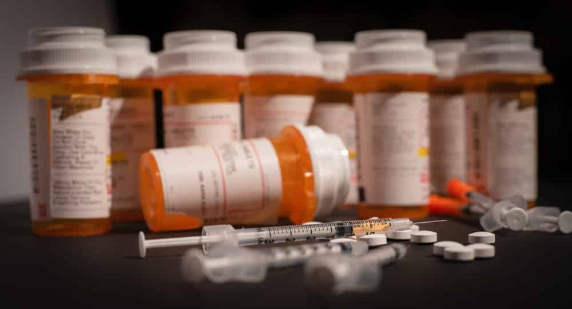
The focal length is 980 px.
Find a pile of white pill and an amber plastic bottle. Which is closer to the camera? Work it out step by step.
Pile of white pill: at (468, 250), depth ≈ 34.0 cm
Amber plastic bottle: at (244, 180), depth ≈ 40.6 cm
Comparison: 34.0 < 40.6
Closer to the camera: pile of white pill
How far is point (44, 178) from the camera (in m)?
0.403
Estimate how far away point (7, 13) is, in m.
0.529
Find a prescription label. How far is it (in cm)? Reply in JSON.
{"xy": [222, 181], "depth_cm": 40.4}
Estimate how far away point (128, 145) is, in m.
0.444
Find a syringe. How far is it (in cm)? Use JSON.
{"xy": [278, 234], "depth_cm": 36.6}
